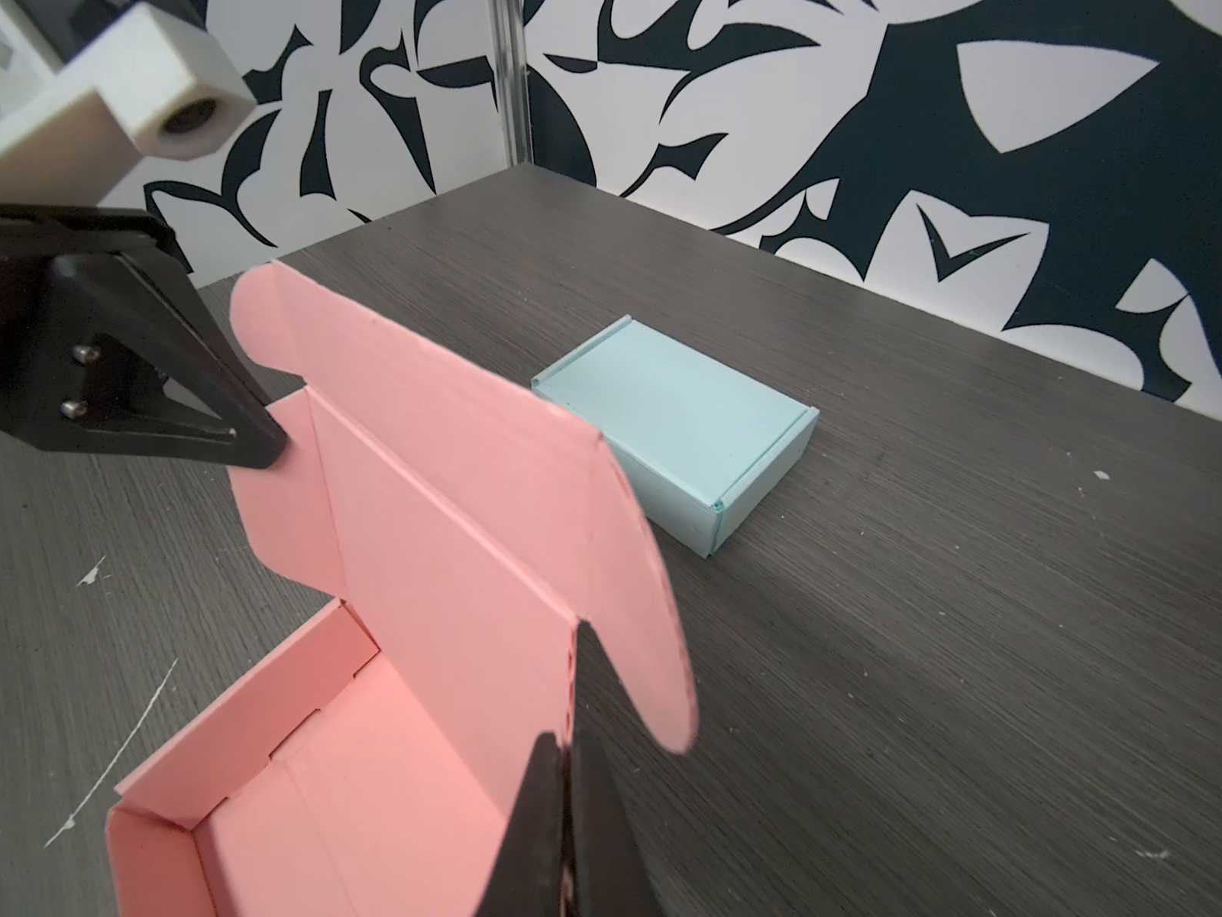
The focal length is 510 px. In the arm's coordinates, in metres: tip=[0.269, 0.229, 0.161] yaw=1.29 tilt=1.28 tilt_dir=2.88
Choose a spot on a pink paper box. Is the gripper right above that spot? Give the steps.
Pink paper box: pixel (441, 501)
Where the gripper would land: (587, 907)
Gap right in the image: about -0.032 m
Gap up in the image: about 0.060 m
Image right, in the arm's axes = (cos(yaw), sin(yaw)) = (cos(1.29), sin(1.29)) = (0.277, 0.961)
Image up, in the arm's axes = (-sin(yaw), cos(yaw)) = (-0.961, 0.277)
Move = gap right * image right + gap up * image up = -0.032 * (0.277, 0.961) + 0.060 * (-0.961, 0.277) = (-0.067, -0.014) m
Target = tip + move = (0.269, 0.229) + (-0.067, -0.014) = (0.202, 0.215) m
Distance to move = sqrt((-0.067)^2 + (-0.014)^2) = 0.068 m
Lined up (within 0.02 m)? 0.068 >= 0.02, so no
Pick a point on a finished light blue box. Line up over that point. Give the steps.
Finished light blue box: pixel (705, 434)
Where the gripper would land: (587, 907)
Gap right in the image: about 0.078 m
Gap up in the image: about 0.197 m
Image right, in the arm's axes = (cos(yaw), sin(yaw)) = (cos(1.29), sin(1.29)) = (0.277, 0.961)
Image up, in the arm's axes = (-sin(yaw), cos(yaw)) = (-0.961, 0.277)
Move = gap right * image right + gap up * image up = 0.078 * (0.277, 0.961) + 0.197 * (-0.961, 0.277) = (-0.168, 0.130) m
Target = tip + move = (0.269, 0.229) + (-0.168, 0.130) = (0.101, 0.359) m
Distance to move = sqrt((-0.168)^2 + 0.130^2) = 0.212 m
Lined up before moving (within 0.02 m)? 0.212 >= 0.02, so no
